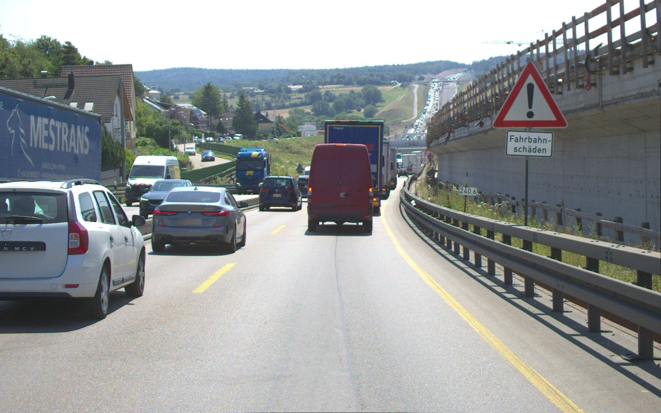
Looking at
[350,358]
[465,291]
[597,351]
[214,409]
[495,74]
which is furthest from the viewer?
[495,74]

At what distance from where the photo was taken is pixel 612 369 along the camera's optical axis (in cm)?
1013

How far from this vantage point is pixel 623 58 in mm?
24697

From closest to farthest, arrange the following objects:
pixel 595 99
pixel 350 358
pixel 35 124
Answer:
pixel 350 358 < pixel 595 99 < pixel 35 124

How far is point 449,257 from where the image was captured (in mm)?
25184

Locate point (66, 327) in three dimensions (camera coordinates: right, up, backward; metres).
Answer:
(-2.74, -1.30, -12.36)

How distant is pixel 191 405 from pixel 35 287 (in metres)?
3.95

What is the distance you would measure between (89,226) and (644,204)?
733 inches

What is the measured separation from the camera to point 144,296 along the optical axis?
15.2 meters

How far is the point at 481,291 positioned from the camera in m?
17.3

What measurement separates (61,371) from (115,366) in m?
0.52

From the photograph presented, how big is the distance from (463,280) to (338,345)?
8.28m

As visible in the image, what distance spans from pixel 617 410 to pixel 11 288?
6.21m

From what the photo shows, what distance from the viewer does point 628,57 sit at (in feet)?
81.5

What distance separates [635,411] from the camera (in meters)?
8.20

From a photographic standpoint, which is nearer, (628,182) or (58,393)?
(58,393)

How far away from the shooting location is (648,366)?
405 inches

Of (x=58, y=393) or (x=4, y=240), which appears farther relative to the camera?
(x=4, y=240)

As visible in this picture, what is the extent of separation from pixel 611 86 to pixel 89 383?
64.7 ft

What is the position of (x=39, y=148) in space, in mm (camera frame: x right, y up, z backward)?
(-8356, 1544, -34111)

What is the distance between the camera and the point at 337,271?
800 inches

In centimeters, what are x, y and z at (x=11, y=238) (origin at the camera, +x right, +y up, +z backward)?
(-312, -36, -1162)

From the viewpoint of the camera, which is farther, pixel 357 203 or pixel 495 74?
pixel 495 74
